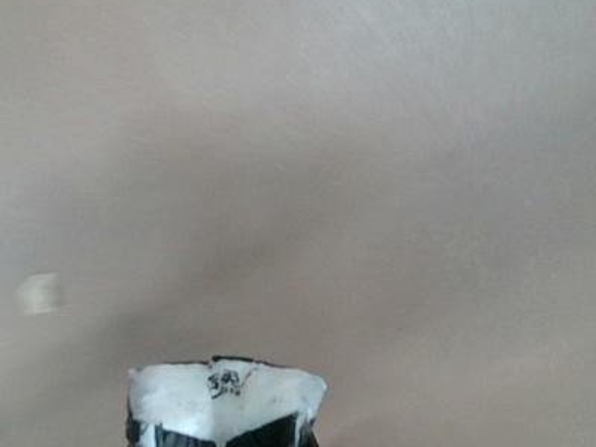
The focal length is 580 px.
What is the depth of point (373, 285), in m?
0.249
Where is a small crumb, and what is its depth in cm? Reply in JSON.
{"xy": [39, 294], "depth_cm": 26.1}
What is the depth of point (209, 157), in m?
0.241
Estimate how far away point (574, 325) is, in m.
0.246
